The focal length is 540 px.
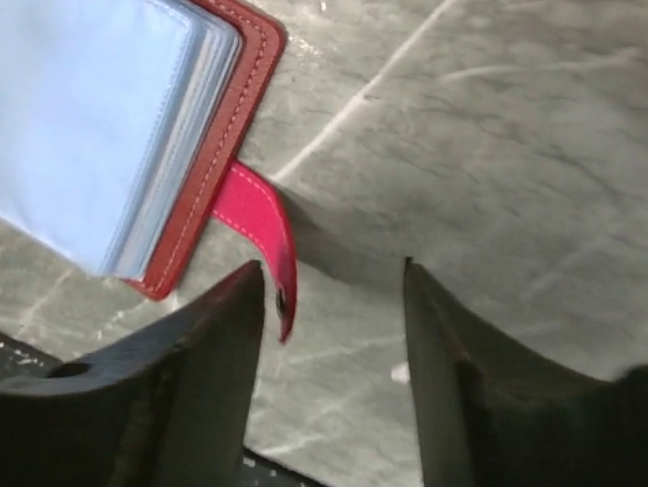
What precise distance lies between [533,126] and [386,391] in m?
0.106

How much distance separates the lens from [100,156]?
0.525 ft

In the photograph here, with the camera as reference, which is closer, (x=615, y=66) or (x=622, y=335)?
(x=615, y=66)

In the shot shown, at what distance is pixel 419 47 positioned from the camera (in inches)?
5.19

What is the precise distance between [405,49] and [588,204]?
2.54 inches

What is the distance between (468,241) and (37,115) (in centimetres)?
13.2

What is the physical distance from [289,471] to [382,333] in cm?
8.7

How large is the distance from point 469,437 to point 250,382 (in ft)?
0.254

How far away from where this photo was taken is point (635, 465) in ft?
0.114

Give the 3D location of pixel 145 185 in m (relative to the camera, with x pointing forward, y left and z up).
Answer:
(0.161, 0.053, 0.017)

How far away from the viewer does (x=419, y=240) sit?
160 millimetres

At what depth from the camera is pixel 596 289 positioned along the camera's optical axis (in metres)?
0.153

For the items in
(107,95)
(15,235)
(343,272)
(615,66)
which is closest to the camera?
(615,66)

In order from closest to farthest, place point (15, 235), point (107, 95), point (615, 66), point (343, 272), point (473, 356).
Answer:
point (473, 356), point (615, 66), point (107, 95), point (343, 272), point (15, 235)

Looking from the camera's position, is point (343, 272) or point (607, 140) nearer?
point (607, 140)

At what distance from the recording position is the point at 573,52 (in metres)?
0.123

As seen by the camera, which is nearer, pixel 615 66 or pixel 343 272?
pixel 615 66

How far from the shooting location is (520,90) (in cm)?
13.1

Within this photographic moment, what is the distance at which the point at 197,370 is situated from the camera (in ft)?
0.300

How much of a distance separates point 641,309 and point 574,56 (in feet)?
0.255

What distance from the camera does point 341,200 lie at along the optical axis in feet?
0.524

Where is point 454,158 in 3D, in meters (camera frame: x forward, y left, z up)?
(0.144, -0.036, 0.023)

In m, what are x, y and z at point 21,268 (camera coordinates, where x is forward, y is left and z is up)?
(0.209, 0.114, -0.009)
